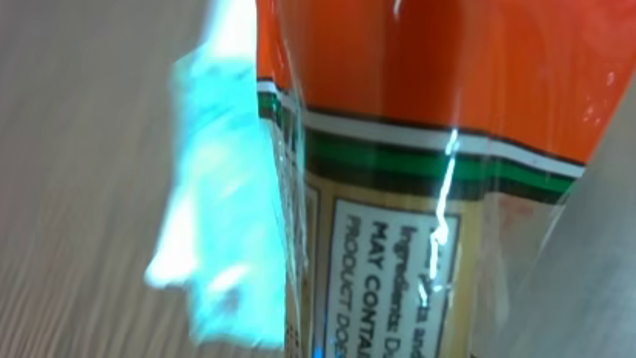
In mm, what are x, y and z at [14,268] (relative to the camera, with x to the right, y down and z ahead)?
(-165, 50, 292)

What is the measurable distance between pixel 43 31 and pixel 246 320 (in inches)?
7.19

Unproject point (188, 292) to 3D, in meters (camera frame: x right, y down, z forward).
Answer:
(-0.068, 0.061, 0.272)

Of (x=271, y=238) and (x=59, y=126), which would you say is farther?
(x=59, y=126)

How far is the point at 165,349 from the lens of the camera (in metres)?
0.28

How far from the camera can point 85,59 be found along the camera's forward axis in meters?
0.28

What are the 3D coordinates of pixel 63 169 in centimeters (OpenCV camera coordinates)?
(-13.3, -0.4, 28.3)

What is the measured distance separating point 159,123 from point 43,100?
0.06 m

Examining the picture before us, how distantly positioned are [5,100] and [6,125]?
1.3 centimetres

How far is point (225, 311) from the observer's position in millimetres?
268

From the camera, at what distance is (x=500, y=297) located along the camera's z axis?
238 mm

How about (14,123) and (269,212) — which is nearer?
(269,212)

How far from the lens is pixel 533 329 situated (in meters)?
0.23

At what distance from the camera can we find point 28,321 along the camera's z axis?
291 mm

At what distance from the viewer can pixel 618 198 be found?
225mm

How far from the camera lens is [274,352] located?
264 millimetres

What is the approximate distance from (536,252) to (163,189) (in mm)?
194

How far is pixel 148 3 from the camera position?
0.883ft

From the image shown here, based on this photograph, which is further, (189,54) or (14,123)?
(14,123)

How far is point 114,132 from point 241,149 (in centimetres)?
6.9

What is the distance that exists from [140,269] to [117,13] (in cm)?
13.3
